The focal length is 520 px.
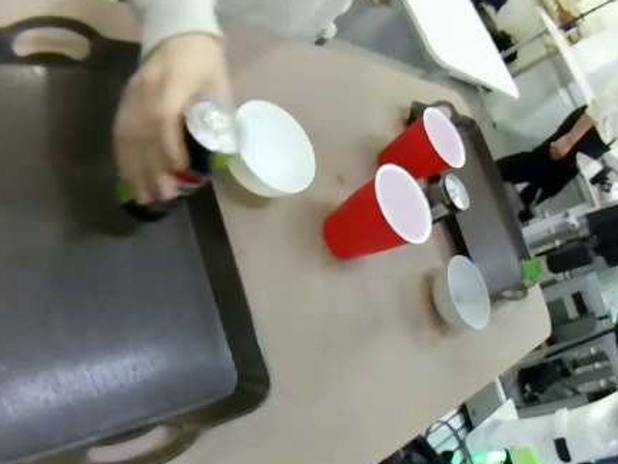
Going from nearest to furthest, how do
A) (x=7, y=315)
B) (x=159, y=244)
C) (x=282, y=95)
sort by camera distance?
(x=7, y=315), (x=159, y=244), (x=282, y=95)

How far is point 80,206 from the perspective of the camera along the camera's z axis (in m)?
0.433

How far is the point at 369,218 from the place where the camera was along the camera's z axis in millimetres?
580

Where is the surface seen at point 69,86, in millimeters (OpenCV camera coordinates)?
(-236, -147, 465)

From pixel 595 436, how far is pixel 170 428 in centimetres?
82.5

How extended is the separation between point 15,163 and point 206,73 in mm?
182

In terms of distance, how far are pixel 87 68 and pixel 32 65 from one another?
6.3 centimetres

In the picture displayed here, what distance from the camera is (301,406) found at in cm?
55.3

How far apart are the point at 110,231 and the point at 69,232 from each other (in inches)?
1.63

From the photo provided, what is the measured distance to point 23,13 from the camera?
45.4 cm

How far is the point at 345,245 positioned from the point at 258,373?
21.3cm

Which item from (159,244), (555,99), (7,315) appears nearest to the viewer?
(7,315)

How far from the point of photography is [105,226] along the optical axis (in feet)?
1.458

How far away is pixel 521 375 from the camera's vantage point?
105.40 inches

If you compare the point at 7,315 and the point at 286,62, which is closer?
the point at 7,315

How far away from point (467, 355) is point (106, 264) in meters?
0.675

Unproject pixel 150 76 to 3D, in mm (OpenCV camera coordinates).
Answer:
(-126, -126, 392)

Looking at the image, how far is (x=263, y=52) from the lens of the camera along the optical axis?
2.474 ft

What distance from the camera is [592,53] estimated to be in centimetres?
339.5

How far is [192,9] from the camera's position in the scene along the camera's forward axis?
0.414m

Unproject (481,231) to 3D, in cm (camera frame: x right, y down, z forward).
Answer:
(33.7, -0.5, 98.0)

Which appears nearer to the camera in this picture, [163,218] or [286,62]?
[163,218]

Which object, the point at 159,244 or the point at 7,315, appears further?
the point at 159,244
